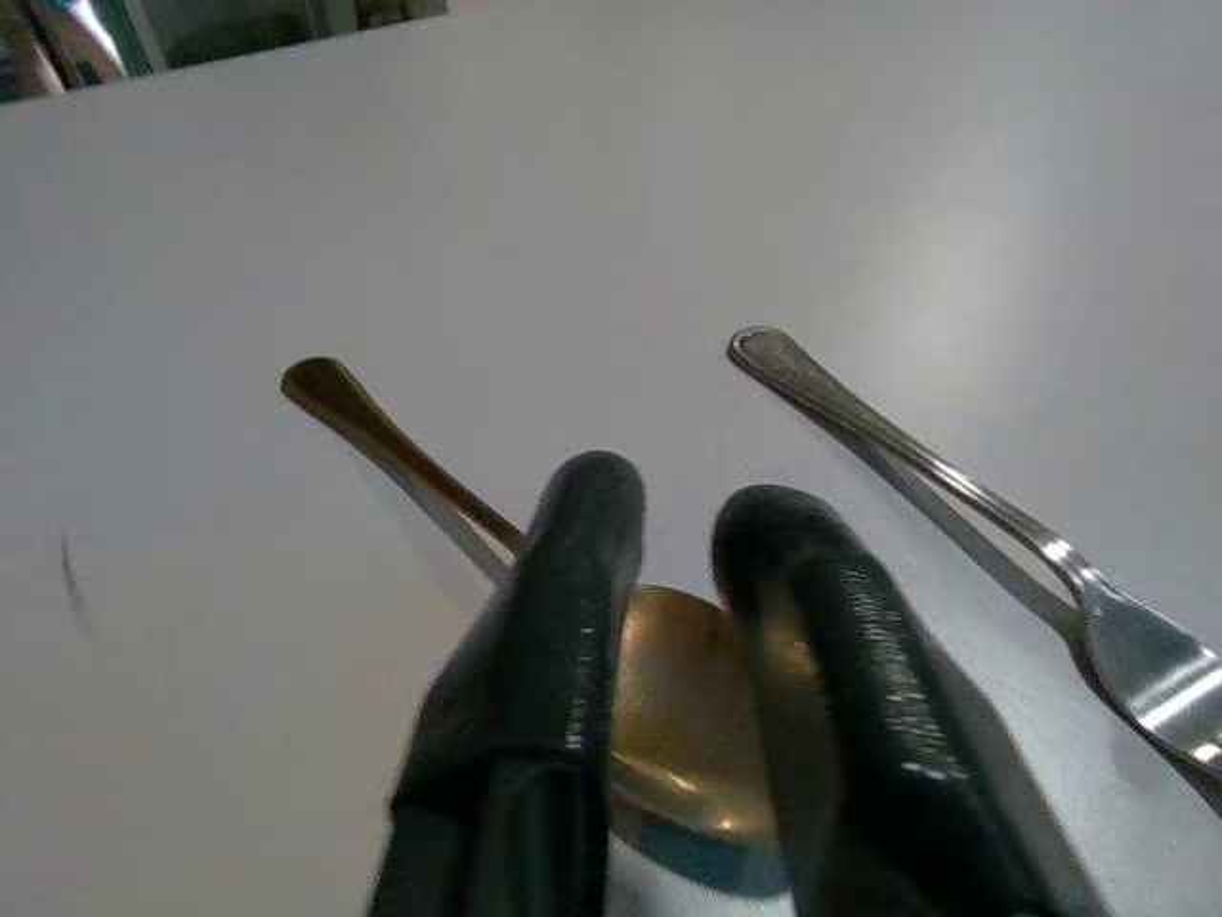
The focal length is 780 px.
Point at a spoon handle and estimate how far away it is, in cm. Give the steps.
Location: (766, 354)
Endpoints: (735, 332), (1091, 577)
Size in pixels = sqrt((1091 - 735)^2 + (577 - 332)^2) = 432 px
True size ≈ 12.3 cm
Depth = focal length * true size / size in pixels = 780 * 12.3 / 432 = 22.2 cm
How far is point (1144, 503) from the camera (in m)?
0.191
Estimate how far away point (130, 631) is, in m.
0.174
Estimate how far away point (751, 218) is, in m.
0.319
